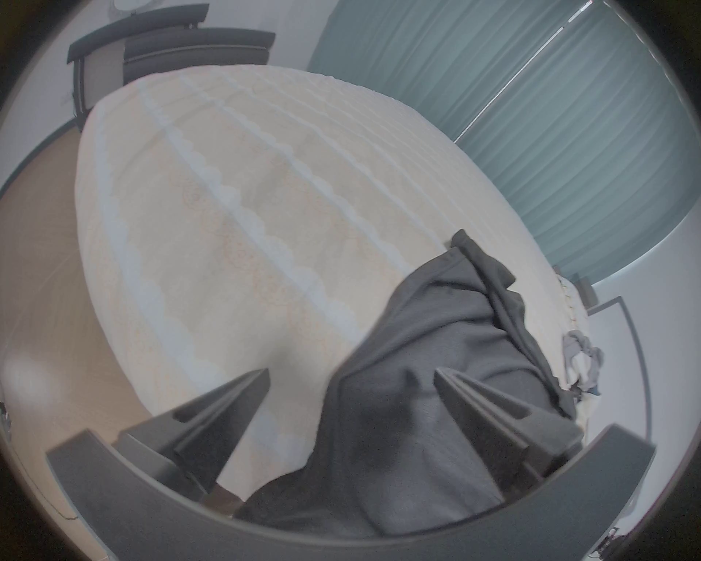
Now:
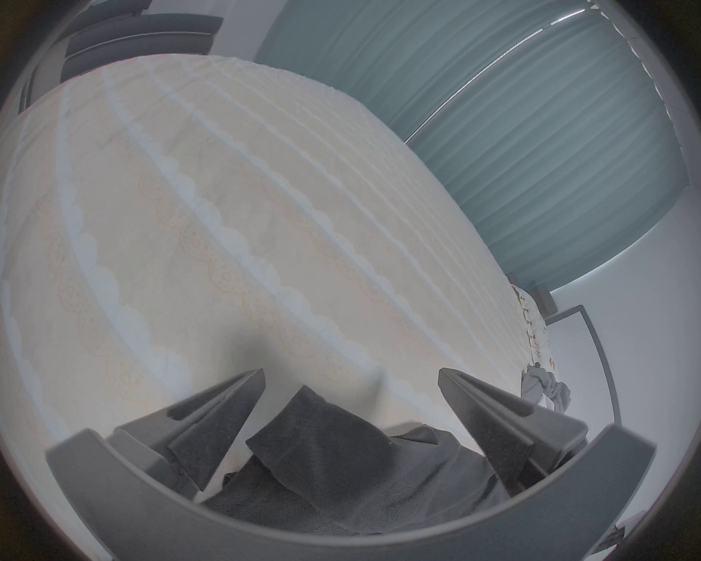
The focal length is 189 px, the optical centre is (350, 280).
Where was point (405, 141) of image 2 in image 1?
[454, 141]
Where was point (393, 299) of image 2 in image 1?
[477, 230]
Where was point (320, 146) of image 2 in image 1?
[421, 148]
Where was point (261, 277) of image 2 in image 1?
[432, 201]
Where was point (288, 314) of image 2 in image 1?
[444, 216]
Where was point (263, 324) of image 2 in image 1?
[439, 216]
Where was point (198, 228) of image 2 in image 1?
[405, 176]
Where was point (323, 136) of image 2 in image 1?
[418, 141]
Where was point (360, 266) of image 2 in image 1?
[461, 210]
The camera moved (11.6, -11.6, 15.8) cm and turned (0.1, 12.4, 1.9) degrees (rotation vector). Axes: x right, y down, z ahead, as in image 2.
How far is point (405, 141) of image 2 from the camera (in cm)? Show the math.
Same point in image 1: (454, 141)
Lens distortion: too large to triangulate
Depth by eye ≈ 109.4 cm
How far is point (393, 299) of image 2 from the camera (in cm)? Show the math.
Same point in image 1: (477, 230)
Lens distortion: too large to triangulate
Depth by eye ≈ 18.4 cm
